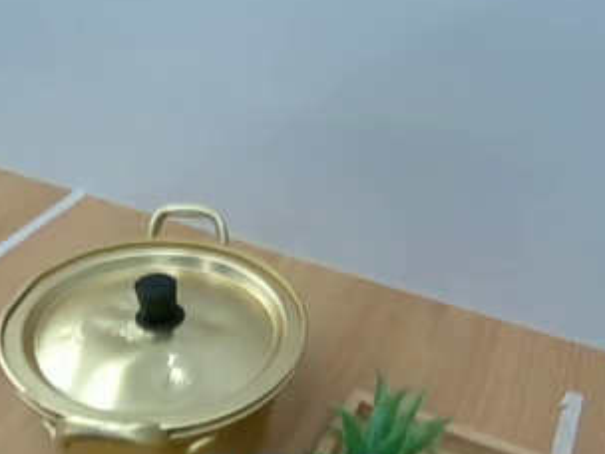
Q1. What's the camera depth reading for pixel [498, 275]? I need it in cm.
A1. 56.3

Q2. Is it pixel [588, 34] or pixel [375, 116] that's closer to the camera?
A2. pixel [588, 34]

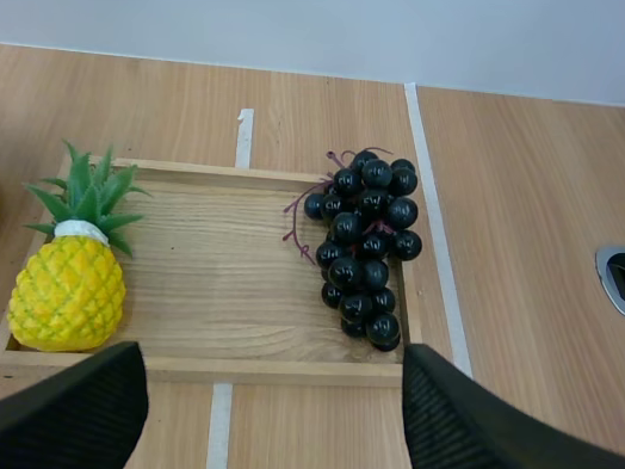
Q3. What's the camera depth reading for pixel [121, 223]? I need it in cm.
A3. 29.7

Q4. Is it pixel [111, 298] or pixel [416, 56] that's closer to the camera?
A4. pixel [111, 298]

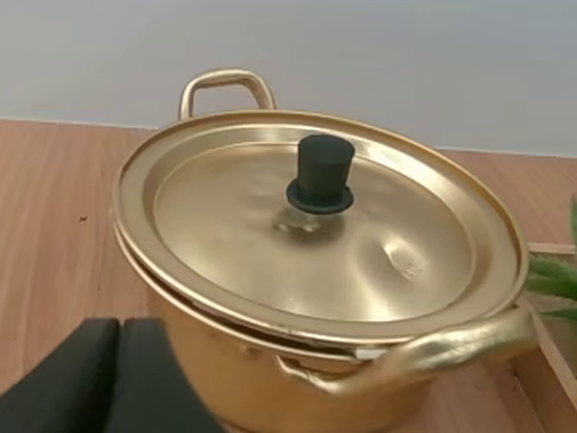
Q5. What's the camera depth reading for pixel [382, 302]? I need it in cm.
A5. 25.1

Q6. Is it pixel [343, 219] or the pot @ [302, 380] that's closer to the camera?
A6. pot @ [302, 380]

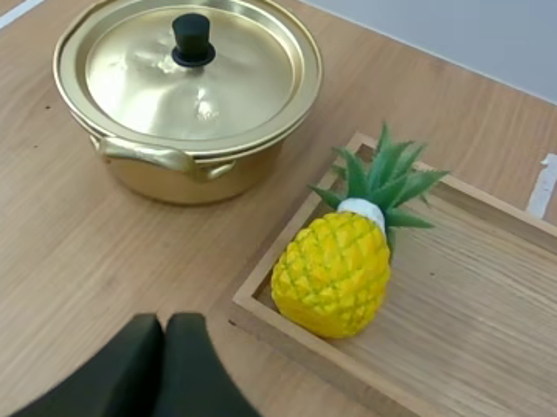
Q7. What's the camera depth reading for the black knob @ [191, 37]? I need it in cm.
A7. 35.4

Q8. Is it pixel [221, 414] or pixel [461, 253] that's closer to the camera?
A8. pixel [221, 414]

